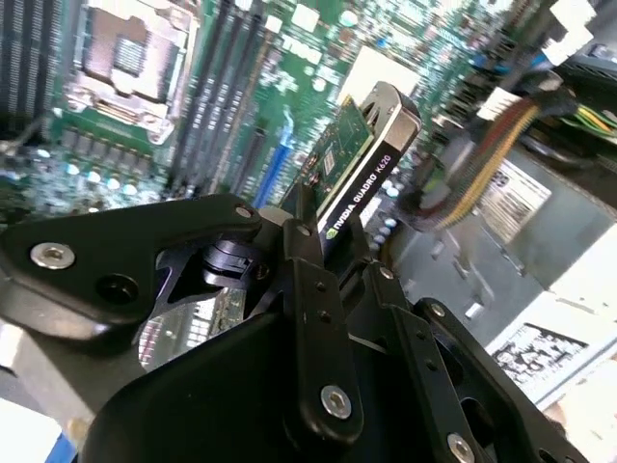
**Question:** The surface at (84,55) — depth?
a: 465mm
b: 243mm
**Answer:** b

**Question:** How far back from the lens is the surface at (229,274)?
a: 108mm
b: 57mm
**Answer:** a

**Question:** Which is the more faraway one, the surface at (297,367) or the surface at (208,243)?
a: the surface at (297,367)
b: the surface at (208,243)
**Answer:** b

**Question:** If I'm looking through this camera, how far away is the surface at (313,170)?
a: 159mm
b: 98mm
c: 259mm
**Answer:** a

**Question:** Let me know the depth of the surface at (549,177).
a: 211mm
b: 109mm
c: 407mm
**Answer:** a

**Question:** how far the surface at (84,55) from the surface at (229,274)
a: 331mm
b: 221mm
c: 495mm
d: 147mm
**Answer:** b

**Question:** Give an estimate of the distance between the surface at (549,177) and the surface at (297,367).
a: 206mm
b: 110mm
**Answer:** a

